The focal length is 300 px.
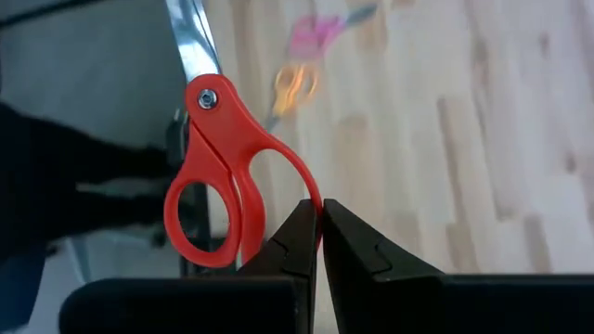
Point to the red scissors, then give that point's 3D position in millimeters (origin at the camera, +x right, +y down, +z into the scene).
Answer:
(218,159), at (-27, -2, 107)

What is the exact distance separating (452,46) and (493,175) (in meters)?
0.166

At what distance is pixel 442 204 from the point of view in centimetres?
36.2

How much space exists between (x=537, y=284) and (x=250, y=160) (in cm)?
8.7

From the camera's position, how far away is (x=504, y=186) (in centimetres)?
34.9

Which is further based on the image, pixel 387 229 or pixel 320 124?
pixel 320 124

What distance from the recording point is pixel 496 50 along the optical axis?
363 mm

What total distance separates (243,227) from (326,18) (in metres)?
0.382

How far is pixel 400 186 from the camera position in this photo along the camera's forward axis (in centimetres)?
37.5

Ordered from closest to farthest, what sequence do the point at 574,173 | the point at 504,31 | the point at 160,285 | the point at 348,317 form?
the point at 160,285 < the point at 348,317 < the point at 574,173 < the point at 504,31

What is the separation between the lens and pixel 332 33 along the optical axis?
15.97 inches

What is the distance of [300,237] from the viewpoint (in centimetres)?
7.6

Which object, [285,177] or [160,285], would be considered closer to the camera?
[160,285]

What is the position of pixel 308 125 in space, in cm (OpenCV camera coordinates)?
(1.8, -5.3, 40.8)

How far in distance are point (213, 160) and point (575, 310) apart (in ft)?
0.318

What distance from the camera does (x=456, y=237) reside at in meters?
0.356

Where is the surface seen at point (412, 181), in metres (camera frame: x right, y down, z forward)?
(0.144, 0.020, 0.373)

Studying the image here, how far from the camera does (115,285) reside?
0.035 metres
